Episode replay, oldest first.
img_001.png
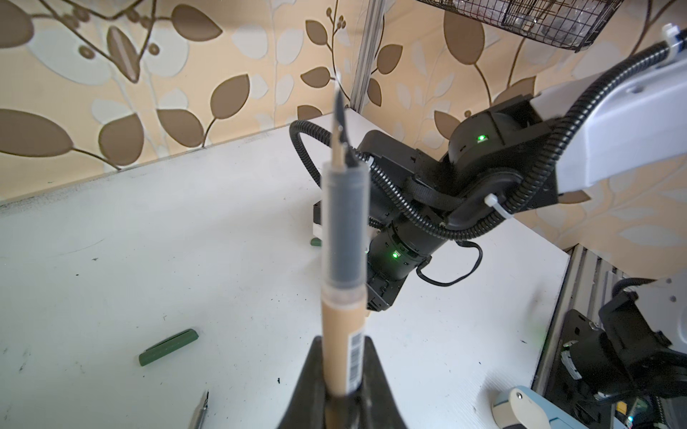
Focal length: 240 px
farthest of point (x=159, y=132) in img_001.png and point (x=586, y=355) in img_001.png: point (x=159, y=132) in img_001.png
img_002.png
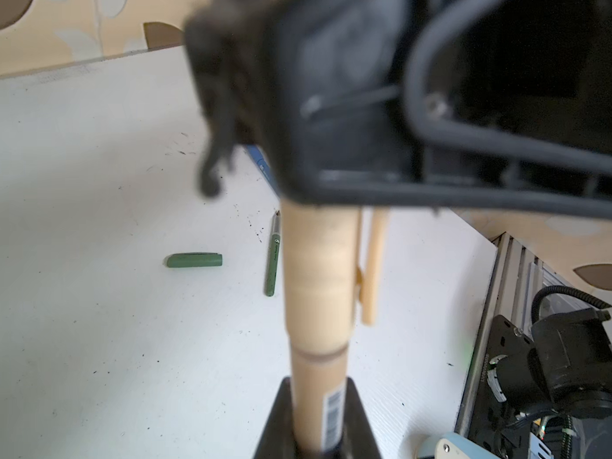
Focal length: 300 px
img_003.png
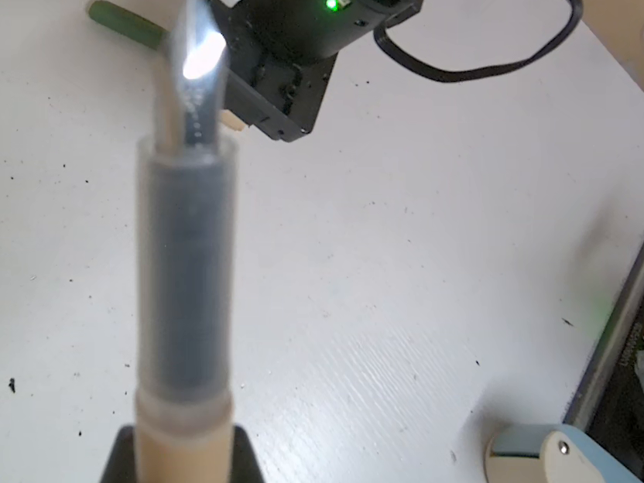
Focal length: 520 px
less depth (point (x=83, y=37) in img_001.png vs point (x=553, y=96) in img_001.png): point (x=553, y=96) in img_001.png
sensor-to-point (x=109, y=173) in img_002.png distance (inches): 14.9
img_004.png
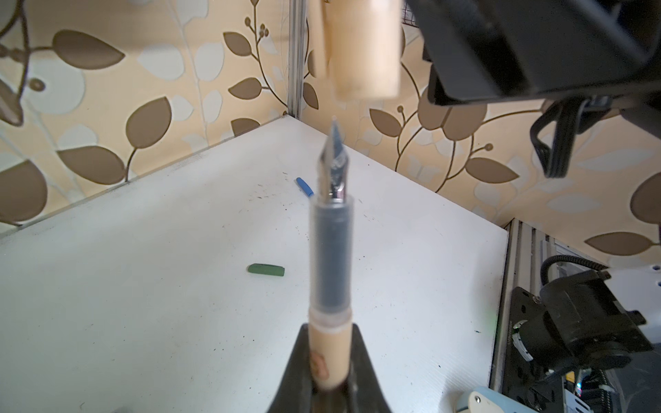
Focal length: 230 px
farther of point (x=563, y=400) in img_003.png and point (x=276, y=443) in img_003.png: point (x=563, y=400) in img_003.png
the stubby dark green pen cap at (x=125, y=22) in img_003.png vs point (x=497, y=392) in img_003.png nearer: stubby dark green pen cap at (x=125, y=22) in img_003.png
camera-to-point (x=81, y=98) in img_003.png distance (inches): 10.4
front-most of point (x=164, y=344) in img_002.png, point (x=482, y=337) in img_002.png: point (x=164, y=344) in img_002.png
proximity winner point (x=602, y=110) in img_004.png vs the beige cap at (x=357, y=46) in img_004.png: beige cap at (x=357, y=46) in img_004.png
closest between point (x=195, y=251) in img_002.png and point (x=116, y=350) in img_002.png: point (x=116, y=350) in img_002.png
